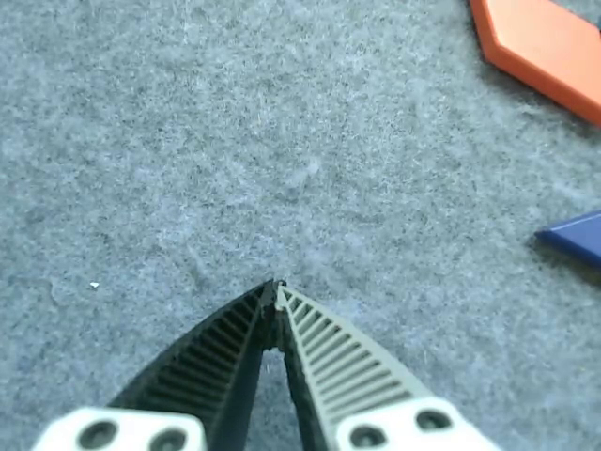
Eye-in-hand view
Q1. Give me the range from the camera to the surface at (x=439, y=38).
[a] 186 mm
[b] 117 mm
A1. a

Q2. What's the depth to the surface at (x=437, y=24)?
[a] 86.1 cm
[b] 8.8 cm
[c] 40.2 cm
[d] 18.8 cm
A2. d

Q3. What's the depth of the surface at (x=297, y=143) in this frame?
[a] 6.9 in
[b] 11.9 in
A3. a

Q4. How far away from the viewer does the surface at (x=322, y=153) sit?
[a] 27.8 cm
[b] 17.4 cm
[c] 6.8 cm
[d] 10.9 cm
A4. b

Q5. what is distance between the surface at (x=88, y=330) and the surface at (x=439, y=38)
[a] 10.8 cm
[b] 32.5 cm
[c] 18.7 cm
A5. c

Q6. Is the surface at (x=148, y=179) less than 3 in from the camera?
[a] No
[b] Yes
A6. a

